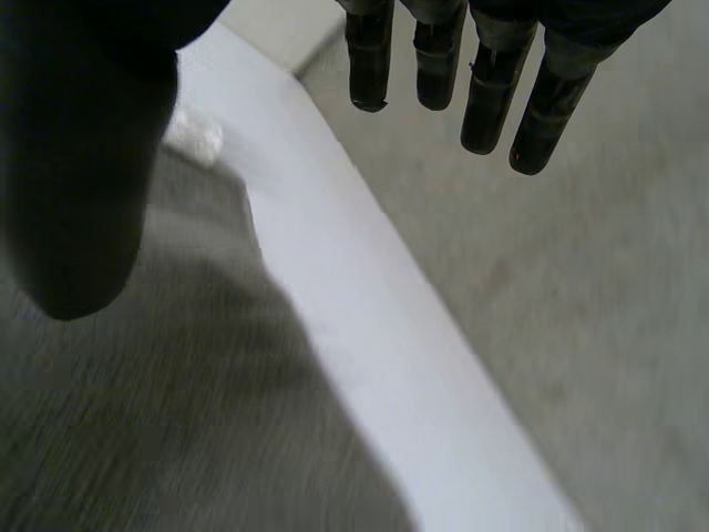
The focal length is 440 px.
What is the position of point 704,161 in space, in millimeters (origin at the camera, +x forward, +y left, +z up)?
(550, -450, 129)

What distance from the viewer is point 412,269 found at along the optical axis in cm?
71.5

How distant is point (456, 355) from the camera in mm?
631

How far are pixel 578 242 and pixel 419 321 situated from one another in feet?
0.837

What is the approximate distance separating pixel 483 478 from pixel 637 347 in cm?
28.5

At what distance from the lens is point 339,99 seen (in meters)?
0.875

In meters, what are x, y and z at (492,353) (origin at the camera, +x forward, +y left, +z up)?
(0.664, -0.216, -0.138)

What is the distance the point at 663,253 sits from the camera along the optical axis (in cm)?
56.3

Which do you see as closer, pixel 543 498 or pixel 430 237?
pixel 543 498

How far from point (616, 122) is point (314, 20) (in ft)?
1.874

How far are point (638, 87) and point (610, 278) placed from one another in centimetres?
26.8

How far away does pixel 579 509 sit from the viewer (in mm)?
580

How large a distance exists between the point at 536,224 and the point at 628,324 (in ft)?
0.599

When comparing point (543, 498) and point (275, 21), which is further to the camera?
point (275, 21)

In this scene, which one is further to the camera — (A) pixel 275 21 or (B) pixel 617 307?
(A) pixel 275 21

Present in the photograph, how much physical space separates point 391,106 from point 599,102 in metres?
0.344

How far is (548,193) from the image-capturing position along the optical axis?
2.119 ft

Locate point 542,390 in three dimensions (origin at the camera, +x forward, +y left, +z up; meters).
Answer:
(0.622, -0.274, -0.184)

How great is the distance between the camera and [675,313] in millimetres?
549

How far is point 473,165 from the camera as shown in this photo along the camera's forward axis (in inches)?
28.04

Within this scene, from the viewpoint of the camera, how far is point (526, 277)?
65.0 cm
